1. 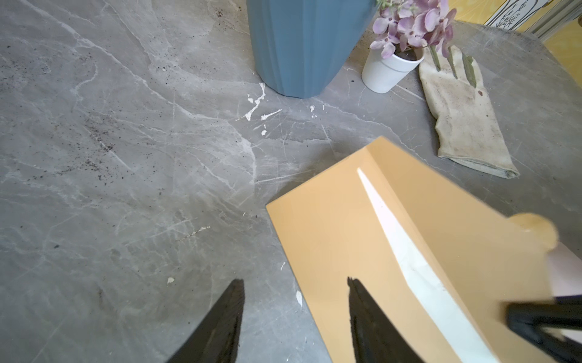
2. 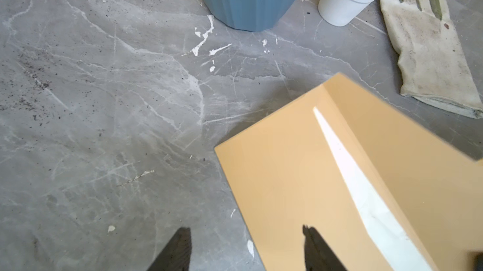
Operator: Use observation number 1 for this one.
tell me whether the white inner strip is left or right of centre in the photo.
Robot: right
